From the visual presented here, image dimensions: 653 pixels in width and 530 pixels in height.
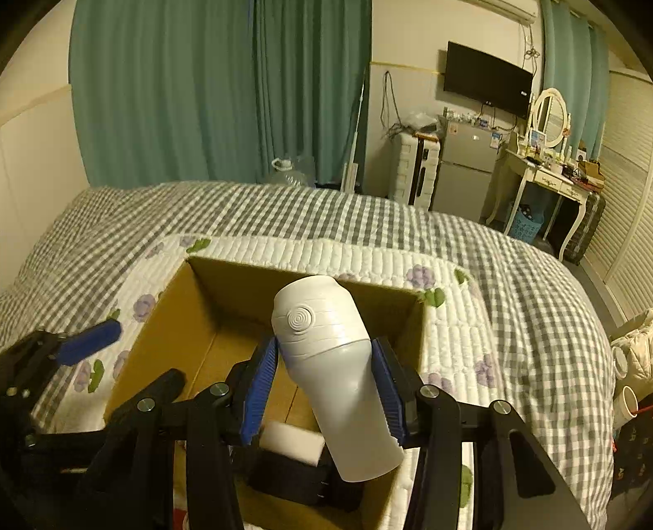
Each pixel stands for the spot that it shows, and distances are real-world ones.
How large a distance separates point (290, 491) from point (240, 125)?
2.12 metres

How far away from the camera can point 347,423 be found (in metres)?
0.10

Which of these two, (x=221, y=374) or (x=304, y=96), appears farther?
(x=304, y=96)

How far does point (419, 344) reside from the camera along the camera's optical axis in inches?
6.35

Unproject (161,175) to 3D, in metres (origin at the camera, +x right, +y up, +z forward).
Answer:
(-0.880, 0.491, 1.096)

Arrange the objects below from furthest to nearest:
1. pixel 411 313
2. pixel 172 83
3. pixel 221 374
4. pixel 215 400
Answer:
pixel 172 83, pixel 221 374, pixel 411 313, pixel 215 400

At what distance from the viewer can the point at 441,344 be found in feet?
0.89

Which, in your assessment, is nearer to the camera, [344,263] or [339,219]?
[344,263]

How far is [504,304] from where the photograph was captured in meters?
0.30

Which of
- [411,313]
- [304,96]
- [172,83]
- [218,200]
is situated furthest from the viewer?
[304,96]

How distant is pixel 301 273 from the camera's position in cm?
20.5

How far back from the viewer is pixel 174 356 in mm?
214

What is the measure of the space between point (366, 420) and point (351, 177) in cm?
209.1

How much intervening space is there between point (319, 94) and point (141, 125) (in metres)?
1.41

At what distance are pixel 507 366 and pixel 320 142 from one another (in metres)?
2.13

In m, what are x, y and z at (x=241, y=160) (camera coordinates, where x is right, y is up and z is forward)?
(-0.675, 0.843, 1.840)

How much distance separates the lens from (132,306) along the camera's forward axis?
0.976ft

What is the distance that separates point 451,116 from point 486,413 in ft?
6.26

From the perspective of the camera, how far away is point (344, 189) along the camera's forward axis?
2069 mm

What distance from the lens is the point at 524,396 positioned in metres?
0.20

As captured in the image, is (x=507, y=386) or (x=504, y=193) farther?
(x=504, y=193)

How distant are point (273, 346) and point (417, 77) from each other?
2.12 m

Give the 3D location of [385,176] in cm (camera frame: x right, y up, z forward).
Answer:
(50.4, 75.3, 204.3)
